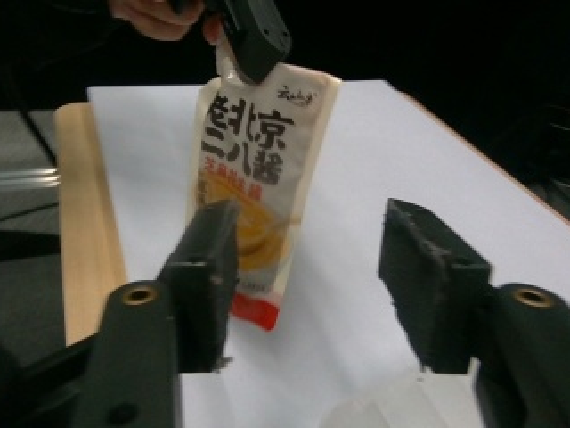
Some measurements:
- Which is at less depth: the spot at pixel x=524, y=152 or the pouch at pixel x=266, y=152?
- The pouch at pixel x=266, y=152
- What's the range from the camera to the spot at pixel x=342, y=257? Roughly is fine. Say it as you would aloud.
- Three hundred sixty-eight millimetres
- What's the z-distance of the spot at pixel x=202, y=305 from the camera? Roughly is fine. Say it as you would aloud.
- Seventy-four millimetres
